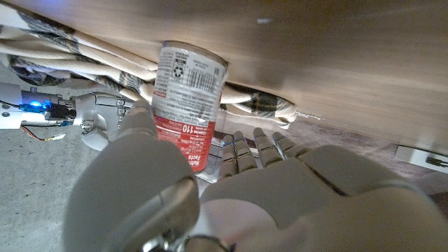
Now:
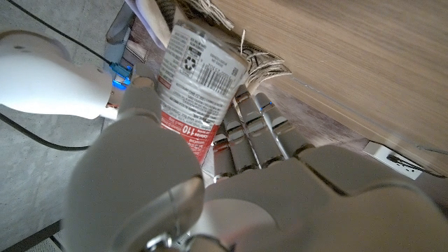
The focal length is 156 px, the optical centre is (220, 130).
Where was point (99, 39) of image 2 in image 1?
hidden
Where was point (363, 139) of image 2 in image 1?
[390, 145]
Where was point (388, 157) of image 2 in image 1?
[427, 161]
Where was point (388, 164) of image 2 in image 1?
[431, 167]
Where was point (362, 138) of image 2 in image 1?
[389, 145]
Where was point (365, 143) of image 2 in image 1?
[393, 149]
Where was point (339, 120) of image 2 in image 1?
[356, 132]
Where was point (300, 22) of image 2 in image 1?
[283, 90]
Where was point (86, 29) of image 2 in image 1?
hidden
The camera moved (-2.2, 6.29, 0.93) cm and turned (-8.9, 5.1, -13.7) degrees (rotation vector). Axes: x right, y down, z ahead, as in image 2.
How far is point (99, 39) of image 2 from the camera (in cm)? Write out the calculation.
Match in image 1: hidden, so can't triangulate
Estimated depth: about 82.9 cm
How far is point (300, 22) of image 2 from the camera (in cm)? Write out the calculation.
Match in image 1: (283, 90)
Lens distortion: small, but non-square pixels can throw off triangulation
Estimated depth: about 19.3 cm
